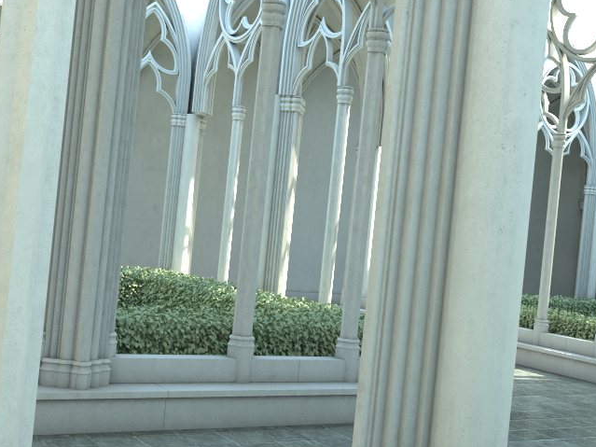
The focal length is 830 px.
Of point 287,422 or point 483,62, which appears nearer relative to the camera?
point 483,62

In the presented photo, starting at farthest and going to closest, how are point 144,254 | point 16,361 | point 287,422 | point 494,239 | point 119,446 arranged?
point 144,254 > point 287,422 > point 119,446 > point 494,239 > point 16,361

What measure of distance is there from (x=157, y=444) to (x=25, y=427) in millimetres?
4509

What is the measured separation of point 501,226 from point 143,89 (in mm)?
18581

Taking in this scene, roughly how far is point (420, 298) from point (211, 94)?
1382 cm

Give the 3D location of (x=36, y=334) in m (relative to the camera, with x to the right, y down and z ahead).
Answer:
(-0.77, 0.33, 2.42)

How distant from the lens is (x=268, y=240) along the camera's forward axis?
1333 centimetres

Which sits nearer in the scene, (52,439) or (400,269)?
(400,269)

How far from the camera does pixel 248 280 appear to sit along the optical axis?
799cm

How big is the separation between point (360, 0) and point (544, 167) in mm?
12749

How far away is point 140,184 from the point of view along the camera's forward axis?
67.9ft

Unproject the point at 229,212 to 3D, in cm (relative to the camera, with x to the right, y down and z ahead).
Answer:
(-123, -20, 1489)

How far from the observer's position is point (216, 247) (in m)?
21.9

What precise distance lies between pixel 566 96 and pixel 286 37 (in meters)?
5.11

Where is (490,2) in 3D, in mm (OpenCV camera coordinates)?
(693, -798, 3013)

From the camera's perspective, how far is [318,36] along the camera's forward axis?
12.8 meters

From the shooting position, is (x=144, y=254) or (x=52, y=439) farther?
(x=144, y=254)

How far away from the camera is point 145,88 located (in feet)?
67.9

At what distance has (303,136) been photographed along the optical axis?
23.2 metres

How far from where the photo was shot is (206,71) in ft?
52.6

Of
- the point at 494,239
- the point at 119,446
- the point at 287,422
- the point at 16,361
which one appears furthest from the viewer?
the point at 287,422

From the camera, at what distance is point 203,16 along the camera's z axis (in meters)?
17.4

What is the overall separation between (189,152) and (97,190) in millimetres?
9691
